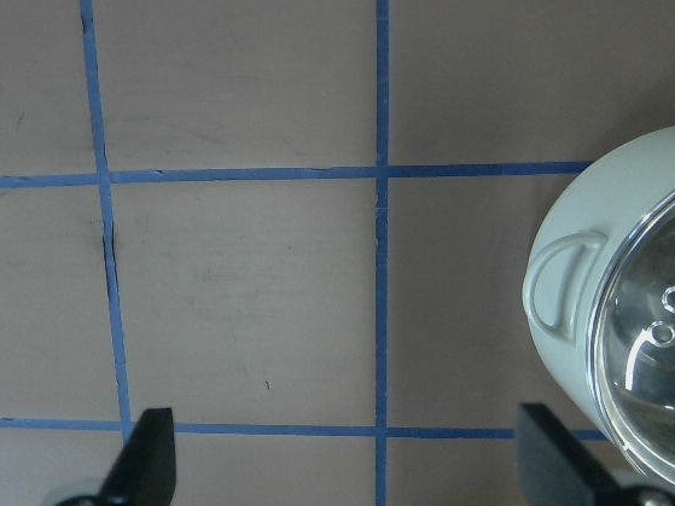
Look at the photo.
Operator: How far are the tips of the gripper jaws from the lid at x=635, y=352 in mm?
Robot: 352 mm
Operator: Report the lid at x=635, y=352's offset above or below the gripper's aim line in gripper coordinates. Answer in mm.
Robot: down by 69 mm
